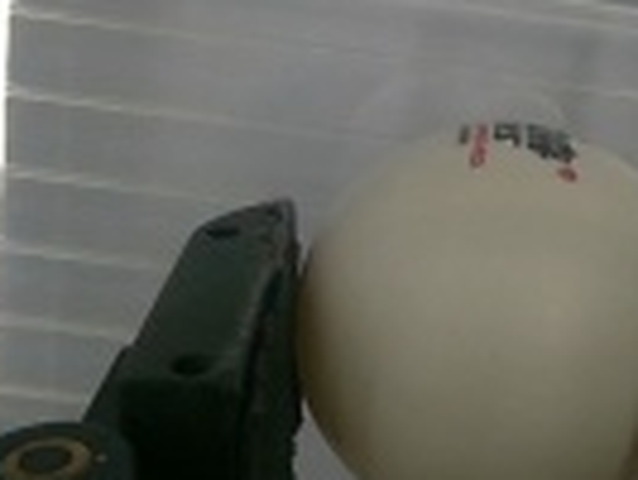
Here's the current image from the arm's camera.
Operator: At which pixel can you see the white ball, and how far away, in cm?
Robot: (501, 338), 7 centimeters
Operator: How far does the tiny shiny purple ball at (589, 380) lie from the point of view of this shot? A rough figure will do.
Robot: not in view
